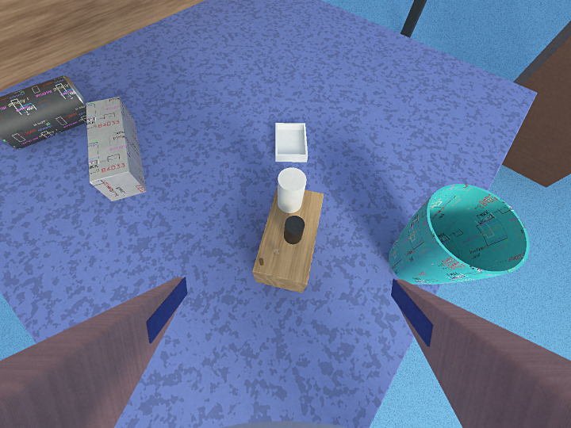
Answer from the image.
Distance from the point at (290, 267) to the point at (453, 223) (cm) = 19.3
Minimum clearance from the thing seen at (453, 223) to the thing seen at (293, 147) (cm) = 17.4
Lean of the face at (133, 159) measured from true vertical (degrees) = 0
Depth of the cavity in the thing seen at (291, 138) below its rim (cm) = 1.1
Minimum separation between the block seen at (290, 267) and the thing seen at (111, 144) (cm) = 18.8
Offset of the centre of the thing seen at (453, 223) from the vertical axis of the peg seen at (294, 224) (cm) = 15.9
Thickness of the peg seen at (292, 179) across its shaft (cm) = 2.9
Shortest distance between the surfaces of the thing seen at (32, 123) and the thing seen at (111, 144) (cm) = 0.8
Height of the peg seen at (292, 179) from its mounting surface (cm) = 4.8
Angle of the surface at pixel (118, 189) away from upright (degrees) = 0
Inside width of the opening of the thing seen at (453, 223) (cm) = 8.3
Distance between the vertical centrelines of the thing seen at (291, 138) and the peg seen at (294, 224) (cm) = 18.5
